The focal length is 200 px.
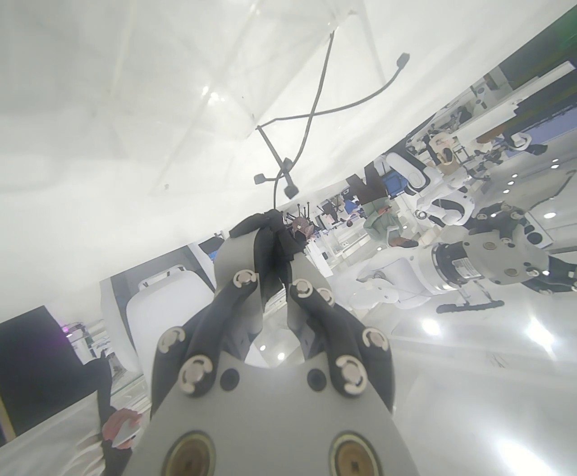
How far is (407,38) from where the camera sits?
152 mm

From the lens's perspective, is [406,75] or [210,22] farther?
[406,75]

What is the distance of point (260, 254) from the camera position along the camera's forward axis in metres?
0.11

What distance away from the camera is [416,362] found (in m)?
5.07

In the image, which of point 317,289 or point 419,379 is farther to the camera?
point 419,379

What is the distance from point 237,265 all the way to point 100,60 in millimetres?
97

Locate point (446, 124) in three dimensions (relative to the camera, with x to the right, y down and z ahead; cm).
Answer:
(305.9, -202.1, 363.7)

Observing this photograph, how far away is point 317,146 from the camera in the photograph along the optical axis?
254 mm

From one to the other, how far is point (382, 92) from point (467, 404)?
6.18 m

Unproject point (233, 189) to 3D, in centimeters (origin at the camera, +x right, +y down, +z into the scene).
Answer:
(-5.2, -5.6, 24.0)

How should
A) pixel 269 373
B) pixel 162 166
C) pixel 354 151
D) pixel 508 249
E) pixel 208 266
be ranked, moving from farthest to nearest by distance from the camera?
pixel 208 266 → pixel 354 151 → pixel 508 249 → pixel 162 166 → pixel 269 373

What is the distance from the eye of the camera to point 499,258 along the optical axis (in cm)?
24.7

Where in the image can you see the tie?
(312, 114)

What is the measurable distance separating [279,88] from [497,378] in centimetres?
622.2

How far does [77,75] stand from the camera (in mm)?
73

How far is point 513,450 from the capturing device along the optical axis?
3.24 meters

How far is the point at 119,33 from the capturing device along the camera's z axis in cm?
6.9

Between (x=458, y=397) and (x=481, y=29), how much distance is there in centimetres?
625.2
